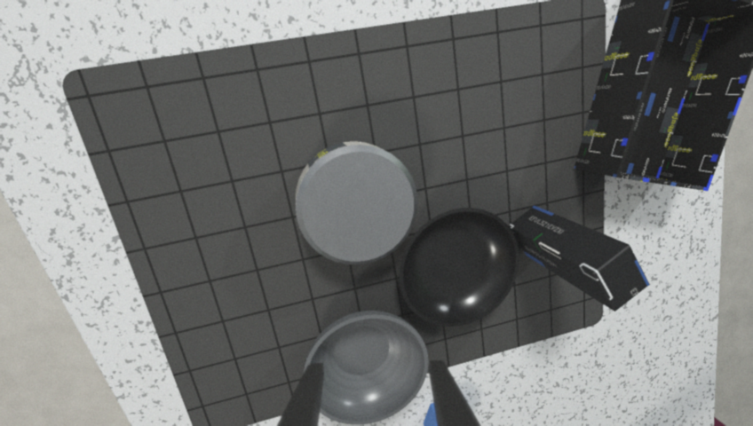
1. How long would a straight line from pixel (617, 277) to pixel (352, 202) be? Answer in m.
0.173 m
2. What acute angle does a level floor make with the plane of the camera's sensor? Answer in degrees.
19 deg
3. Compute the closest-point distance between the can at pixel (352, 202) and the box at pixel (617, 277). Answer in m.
0.094 m
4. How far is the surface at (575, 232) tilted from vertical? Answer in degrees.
0 deg
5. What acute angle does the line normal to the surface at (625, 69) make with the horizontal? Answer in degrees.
0 deg
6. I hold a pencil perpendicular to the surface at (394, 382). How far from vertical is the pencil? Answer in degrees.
43 deg
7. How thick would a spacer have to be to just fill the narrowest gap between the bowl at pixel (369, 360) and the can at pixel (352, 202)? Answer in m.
0.042 m
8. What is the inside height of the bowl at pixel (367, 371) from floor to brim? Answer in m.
0.028 m
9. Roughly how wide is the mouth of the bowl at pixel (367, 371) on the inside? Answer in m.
0.093 m
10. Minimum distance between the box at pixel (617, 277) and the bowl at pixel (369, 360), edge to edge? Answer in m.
0.113 m
